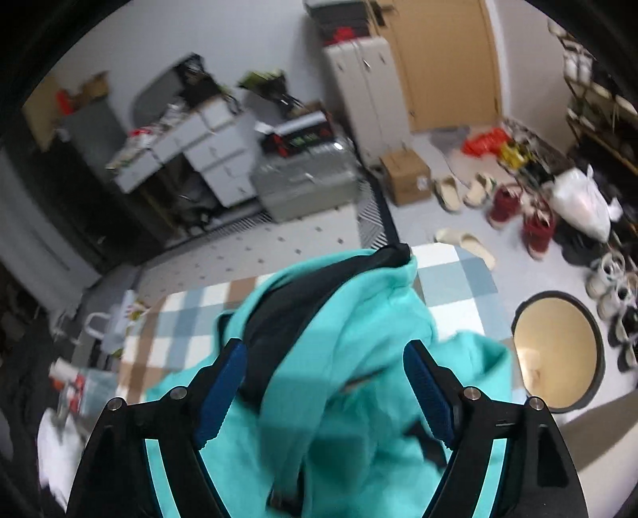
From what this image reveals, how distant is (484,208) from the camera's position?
0.842 metres

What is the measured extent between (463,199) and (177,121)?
139.3 centimetres

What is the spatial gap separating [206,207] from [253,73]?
0.837m

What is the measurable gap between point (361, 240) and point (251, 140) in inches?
30.46

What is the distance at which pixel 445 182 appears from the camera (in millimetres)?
954

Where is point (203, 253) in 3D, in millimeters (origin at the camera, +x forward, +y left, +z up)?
(1285, 702, 147)

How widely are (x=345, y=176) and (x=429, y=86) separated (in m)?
0.982

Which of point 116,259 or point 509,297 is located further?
point 116,259

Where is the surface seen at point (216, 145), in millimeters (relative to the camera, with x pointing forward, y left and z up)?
(994, 541, 652)

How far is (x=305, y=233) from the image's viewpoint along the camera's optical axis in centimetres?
107.5

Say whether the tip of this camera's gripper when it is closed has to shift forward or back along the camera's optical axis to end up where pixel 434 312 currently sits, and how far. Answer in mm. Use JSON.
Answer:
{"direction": "forward", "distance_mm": 130}

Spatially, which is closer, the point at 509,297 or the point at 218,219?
the point at 509,297

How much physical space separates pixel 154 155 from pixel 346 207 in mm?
1061

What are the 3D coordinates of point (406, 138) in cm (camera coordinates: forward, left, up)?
(97.4, -36.9, 65.1)

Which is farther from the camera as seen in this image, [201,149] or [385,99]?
[201,149]

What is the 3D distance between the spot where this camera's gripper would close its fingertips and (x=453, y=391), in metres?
0.073

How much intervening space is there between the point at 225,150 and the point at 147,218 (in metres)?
0.848

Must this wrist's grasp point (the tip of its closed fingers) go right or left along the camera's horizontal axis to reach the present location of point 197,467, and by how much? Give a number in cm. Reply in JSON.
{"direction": "left", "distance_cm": 3.3}

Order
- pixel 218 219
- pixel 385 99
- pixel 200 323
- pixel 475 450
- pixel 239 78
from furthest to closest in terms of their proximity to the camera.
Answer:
pixel 218 219, pixel 239 78, pixel 385 99, pixel 200 323, pixel 475 450

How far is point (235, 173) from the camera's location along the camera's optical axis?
1132 millimetres

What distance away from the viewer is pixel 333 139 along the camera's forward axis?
0.832 m

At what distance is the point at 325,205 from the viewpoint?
103.5 cm

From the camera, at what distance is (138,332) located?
40.4cm

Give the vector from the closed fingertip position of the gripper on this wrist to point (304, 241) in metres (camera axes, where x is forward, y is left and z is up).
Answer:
(0.924, 0.096, 0.198)

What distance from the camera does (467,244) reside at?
0.756 m

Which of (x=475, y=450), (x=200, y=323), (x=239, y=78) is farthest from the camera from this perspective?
(x=239, y=78)

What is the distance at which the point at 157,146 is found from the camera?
0.920 m
